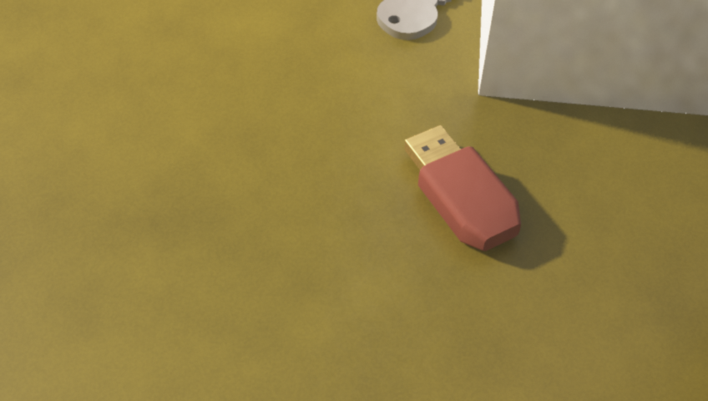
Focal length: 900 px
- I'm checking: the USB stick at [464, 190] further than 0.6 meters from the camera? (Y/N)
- N.
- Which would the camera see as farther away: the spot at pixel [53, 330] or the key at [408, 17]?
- The key at [408, 17].
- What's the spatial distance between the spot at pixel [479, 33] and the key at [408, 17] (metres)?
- 0.023 meters.
